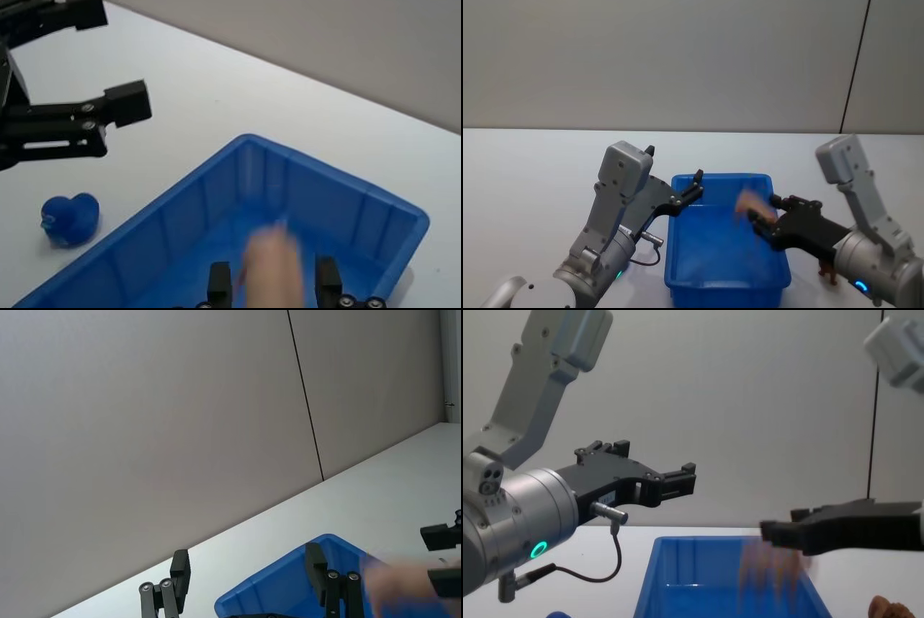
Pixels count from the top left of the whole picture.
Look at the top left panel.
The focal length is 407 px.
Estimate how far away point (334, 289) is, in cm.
15.6
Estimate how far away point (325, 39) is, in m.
0.57
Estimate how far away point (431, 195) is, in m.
0.42
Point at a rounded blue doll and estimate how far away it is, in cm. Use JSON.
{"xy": [71, 220], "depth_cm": 34.9}
